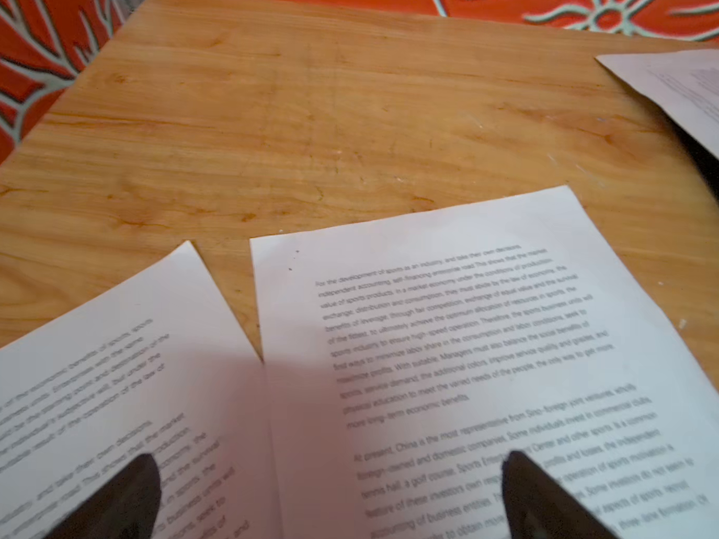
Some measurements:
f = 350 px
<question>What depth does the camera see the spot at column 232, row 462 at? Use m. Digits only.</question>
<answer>0.147</answer>
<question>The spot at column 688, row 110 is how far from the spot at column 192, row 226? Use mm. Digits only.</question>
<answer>365</answer>
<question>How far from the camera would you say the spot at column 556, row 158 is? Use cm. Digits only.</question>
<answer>26.4</answer>
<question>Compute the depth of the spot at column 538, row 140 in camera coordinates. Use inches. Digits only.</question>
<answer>10.8</answer>
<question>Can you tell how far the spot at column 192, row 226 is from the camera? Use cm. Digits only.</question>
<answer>20.7</answer>
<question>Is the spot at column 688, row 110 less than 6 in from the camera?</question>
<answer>No</answer>
